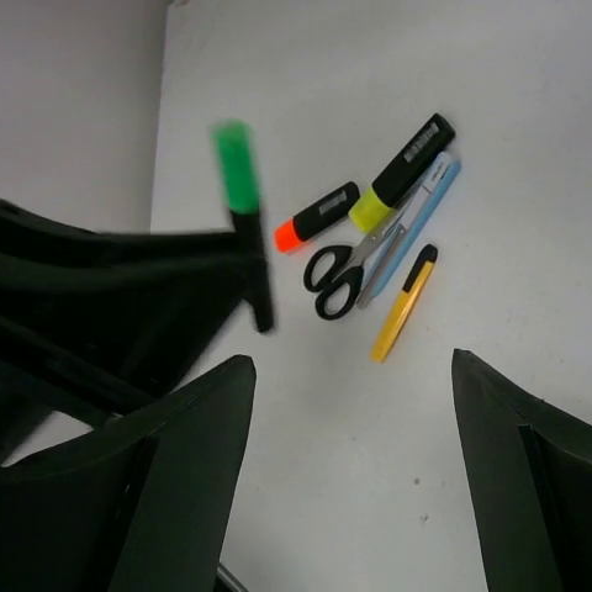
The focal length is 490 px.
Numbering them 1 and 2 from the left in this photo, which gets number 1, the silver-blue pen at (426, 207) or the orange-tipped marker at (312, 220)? The orange-tipped marker
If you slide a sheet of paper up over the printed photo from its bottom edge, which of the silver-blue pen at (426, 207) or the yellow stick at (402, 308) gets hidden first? The yellow stick
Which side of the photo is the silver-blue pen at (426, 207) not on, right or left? Left
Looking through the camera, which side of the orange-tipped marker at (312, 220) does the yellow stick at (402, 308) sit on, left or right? Right
